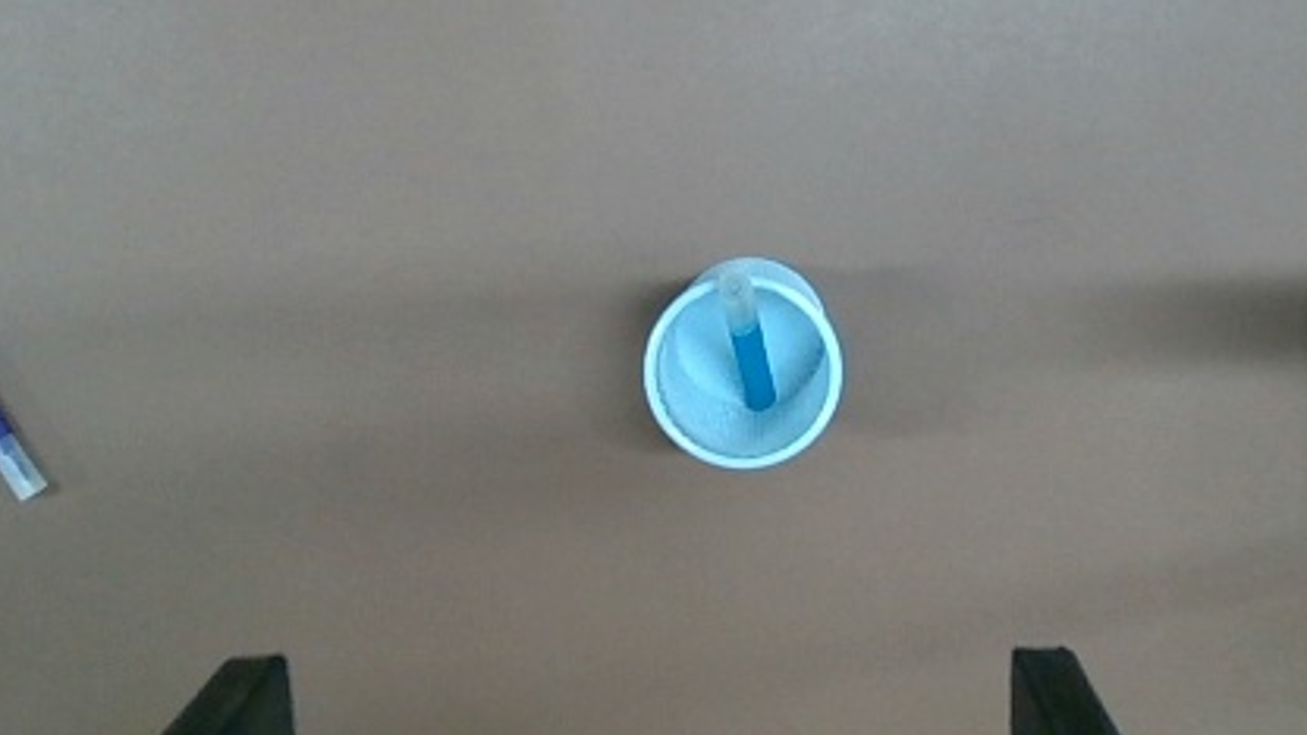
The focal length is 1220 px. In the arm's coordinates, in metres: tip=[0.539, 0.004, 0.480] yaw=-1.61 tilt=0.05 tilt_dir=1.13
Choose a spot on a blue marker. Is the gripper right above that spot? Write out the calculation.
Blue marker: at (736, 293)
Going straight down, the gripper lands at: (743, 276)
Error right in the image ≈ -0.003 m
Error up in the image ≈ -0.008 m
Image right, in the arm's axes = (cos(yaw), sin(yaw)) = (cos(-1.61), sin(-1.61)) = (-0.039, -0.999)
Image up, in the arm's axes = (-sin(yaw), cos(yaw)) = (0.999, -0.039)
Move = error right · image right + error up · image up = -0.003 · (-0.039, -0.999) + (-0.008) · (0.999, -0.039) = (-0.008, 0.003) m
Target = tip + move = (0.539, 0.004) + (-0.008, 0.003) = (0.531, 0.007) m
Length of the move = √((-0.008)² + 0.003²) = 0.009 m
Lined up (within 0.02 m)? 0.009 < 0.02, so yes
